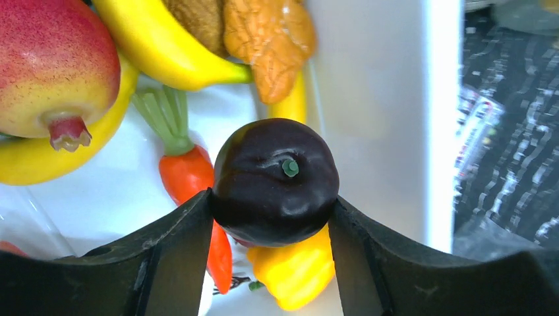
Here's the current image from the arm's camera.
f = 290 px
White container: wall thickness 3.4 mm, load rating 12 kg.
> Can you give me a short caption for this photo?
A gripper lifts a shiny dark fruit over a white bin of colourful produce.
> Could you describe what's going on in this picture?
A dark gripper is holding a round, glossy, nearly black item above a white container of colourful produce. Around it are yellow banana-like shapes, a large red and yellow fruit, a red-orange vegetable with a green top and a yellow pepper-like piece. To the right of the container's edge is a dark, blurry area with some shiny and pale things.
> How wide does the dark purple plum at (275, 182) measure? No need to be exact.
6 centimetres
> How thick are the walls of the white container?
The white container's walls are 3.4 mm thick.
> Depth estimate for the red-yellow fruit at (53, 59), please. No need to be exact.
12 centimetres
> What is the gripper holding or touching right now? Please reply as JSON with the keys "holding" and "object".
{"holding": true, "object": "round, glossy, dark purple-black fruit or vegetable"}
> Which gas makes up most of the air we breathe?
Nitrogen
